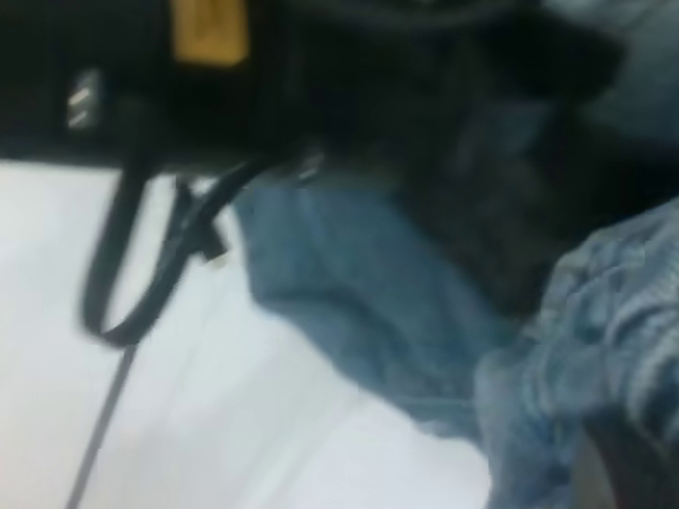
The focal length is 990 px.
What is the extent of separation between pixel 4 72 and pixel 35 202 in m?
0.44

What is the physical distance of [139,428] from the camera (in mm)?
497

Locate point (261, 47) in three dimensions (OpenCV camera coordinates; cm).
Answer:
(-1.7, -4.5, 21.4)

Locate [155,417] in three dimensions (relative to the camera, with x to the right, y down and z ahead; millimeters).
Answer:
(-91, 81, 490)

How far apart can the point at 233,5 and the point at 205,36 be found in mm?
10

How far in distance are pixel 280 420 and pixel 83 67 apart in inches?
10.11

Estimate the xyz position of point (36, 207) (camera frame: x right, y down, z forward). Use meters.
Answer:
(-0.187, -0.029, 0.604)

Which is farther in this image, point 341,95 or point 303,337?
point 303,337

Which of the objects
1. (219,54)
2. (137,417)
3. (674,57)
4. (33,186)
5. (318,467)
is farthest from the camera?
(33,186)

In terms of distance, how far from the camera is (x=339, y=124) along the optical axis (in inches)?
8.94

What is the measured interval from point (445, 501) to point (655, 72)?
168 millimetres

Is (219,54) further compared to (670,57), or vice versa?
(670,57)

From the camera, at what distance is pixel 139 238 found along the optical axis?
52.9cm

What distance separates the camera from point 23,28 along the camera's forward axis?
0.19 metres

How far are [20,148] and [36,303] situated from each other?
403 mm

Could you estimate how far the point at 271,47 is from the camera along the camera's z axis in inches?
8.46

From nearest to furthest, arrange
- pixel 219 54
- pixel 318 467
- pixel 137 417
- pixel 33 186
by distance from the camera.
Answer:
pixel 219 54 → pixel 318 467 → pixel 137 417 → pixel 33 186

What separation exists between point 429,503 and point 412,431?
2.7cm

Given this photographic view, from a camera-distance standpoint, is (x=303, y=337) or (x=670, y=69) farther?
(x=303, y=337)

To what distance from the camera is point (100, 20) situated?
19.7 cm

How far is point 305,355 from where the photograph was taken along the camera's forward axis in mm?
423

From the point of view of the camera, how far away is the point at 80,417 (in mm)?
534

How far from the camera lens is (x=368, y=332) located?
1.228 ft
